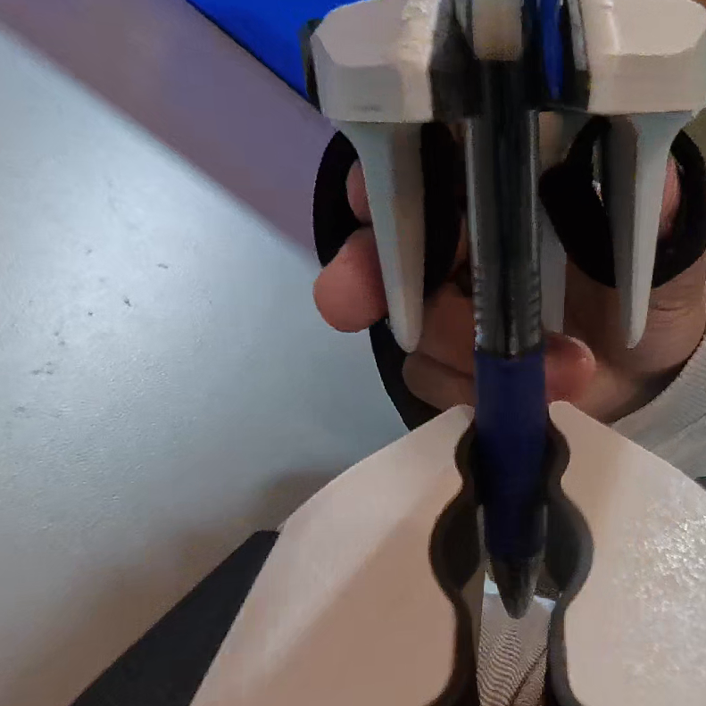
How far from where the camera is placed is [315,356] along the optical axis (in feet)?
0.848

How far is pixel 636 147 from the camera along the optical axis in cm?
11.2

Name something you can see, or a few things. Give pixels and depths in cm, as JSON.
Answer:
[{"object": "blue pen", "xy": [505, 204], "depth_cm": 9.7}]

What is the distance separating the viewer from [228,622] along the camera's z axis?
0.083 m

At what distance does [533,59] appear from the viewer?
0.093 metres

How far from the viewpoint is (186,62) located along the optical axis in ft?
1.181

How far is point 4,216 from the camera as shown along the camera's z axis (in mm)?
225
